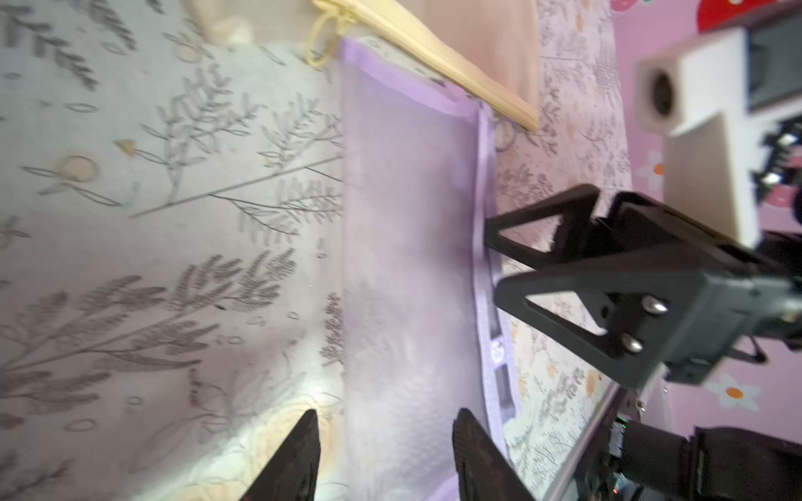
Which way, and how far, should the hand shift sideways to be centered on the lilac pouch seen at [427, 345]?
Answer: 2.2cm to the right
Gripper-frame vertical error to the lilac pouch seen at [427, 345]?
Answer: 3.7cm down
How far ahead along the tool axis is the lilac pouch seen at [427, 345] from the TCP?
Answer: 7.2cm
